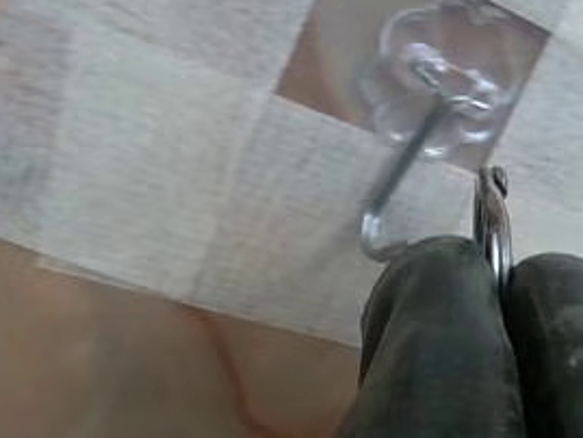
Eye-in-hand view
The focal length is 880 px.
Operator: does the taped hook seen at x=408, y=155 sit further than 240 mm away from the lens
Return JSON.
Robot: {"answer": false}
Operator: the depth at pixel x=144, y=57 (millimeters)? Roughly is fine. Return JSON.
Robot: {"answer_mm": 108}
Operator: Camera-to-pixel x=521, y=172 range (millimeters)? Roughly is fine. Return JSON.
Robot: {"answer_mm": 129}
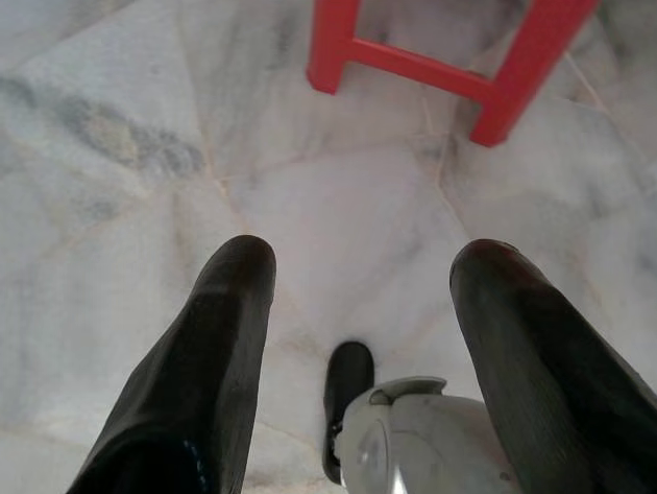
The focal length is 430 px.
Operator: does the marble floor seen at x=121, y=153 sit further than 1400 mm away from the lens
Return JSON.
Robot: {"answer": false}
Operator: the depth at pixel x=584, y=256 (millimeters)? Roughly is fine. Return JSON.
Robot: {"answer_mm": 655}
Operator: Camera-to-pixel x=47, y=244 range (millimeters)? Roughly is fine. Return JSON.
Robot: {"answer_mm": 653}
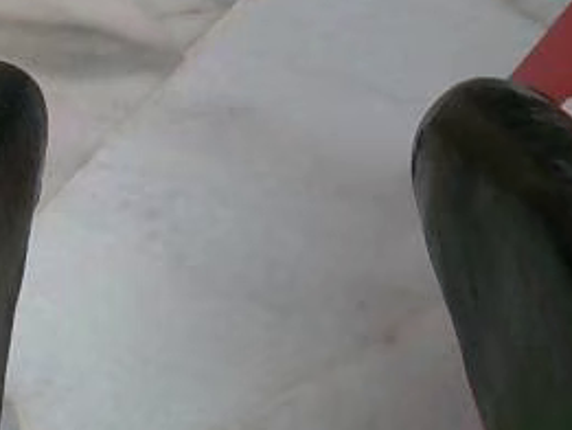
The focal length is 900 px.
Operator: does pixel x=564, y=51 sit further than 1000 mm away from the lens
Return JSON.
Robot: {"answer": false}
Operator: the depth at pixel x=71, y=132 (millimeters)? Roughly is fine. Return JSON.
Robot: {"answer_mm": 702}
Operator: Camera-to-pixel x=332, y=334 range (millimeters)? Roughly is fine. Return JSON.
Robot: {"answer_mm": 649}
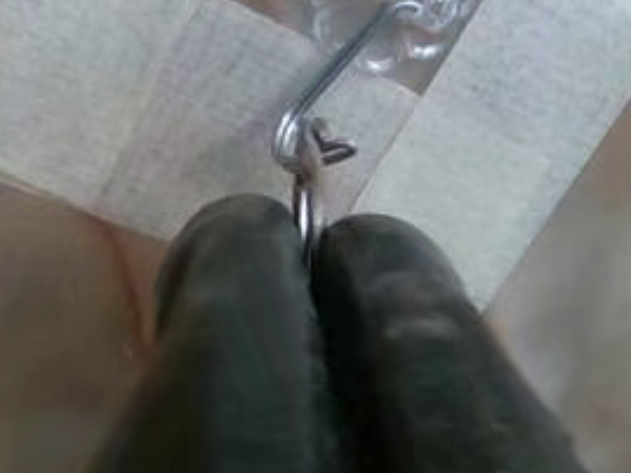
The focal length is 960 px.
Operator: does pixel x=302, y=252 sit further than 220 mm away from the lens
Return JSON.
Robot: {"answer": false}
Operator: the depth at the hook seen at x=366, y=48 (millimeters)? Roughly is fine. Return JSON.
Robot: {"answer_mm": 121}
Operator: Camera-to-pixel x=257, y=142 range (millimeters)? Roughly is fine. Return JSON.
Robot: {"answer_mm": 122}
